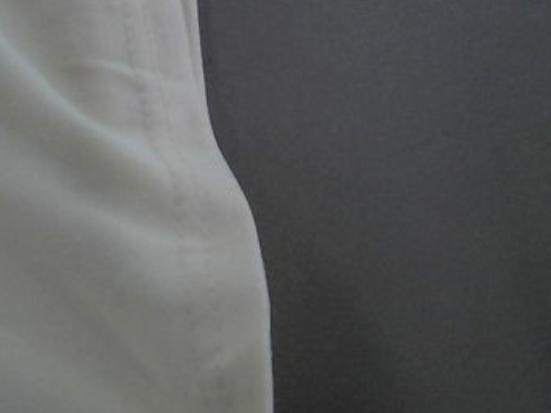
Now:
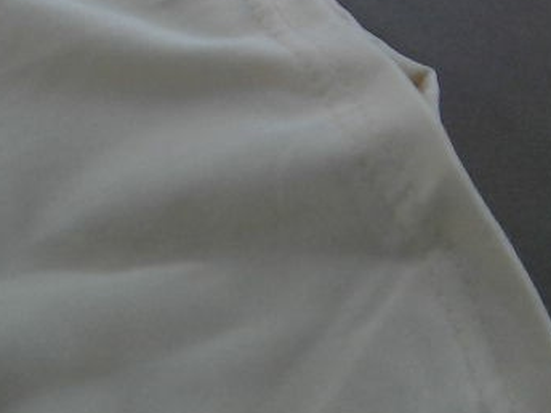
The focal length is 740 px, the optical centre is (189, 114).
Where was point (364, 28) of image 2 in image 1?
[237, 170]
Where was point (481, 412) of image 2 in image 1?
out of view
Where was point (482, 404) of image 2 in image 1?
out of view
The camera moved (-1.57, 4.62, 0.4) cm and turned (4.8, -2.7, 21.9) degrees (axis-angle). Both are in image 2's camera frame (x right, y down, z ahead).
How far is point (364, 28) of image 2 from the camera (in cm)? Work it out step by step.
Match in image 1: (237, 170)
Lens distortion: small
Without the rotation = (237, 170) rotated by (-4.8, 2.7, -21.9) degrees = (301, 203)
Disparity in y = 203 − 28 = 175 px
Pixels from centre = 203 − 114 = 89 px
Depth = (focal length × move down − pixels from centre × move ahead) / disparity = (740 × 4.62 − 89 × 0.4) / 175 = (3418.8 − 35.6) / 175 = 3383.2 / 175 = 19.3 cm
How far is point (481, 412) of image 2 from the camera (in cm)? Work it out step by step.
Match in image 1: out of view, so can't triangulate
Depth ≈ 15.3 cm
